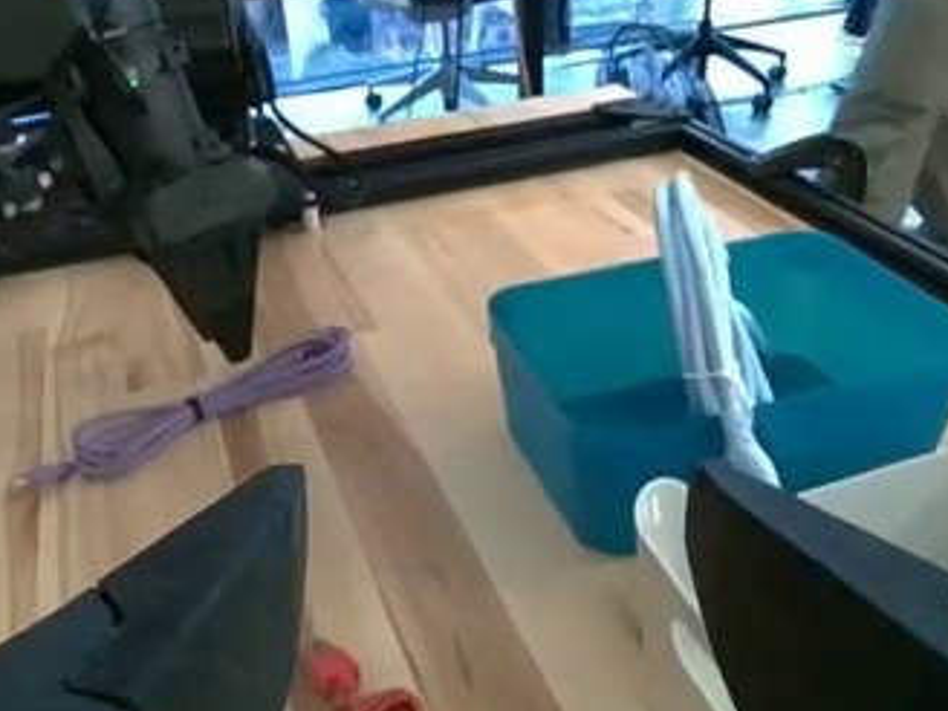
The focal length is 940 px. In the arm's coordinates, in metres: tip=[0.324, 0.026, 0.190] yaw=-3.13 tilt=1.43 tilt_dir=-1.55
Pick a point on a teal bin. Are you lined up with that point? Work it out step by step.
Teal bin: pixel (830, 437)
Spot straight below the gripper: below the picture
Offset right in the picture ~ 0.136 m
Offset up in the picture ~ 0.218 m
Picture right, in the arm's axes = (cos(yaw), sin(yaw)) = (cos(-3.13), sin(-3.13)) = (-1.000, -0.012)
Picture up, in the arm's axes = (-sin(yaw), cos(yaw)) = (0.012, -1.000)
Move = offset right * picture right + offset up * picture up = 0.136 * (-1.000, -0.012) + 0.218 * (0.012, -1.000) = (-0.133, -0.220) m
New position = tip + move = (0.324, 0.026) + (-0.133, -0.220) = (0.191, -0.194) m
Length of the move = sqrt((-0.133)**2 + (-0.220)**2) = 0.257 m
Lined up (within 0.02 m)? 0.257 >= 0.02, so no
